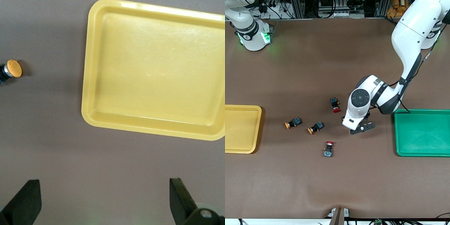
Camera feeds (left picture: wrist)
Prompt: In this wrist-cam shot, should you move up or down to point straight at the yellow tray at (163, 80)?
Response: Needs to go up.

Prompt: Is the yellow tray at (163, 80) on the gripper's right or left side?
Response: I'd say right.

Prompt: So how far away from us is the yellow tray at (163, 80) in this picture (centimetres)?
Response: The camera is 47.5 cm from the yellow tray at (163, 80).

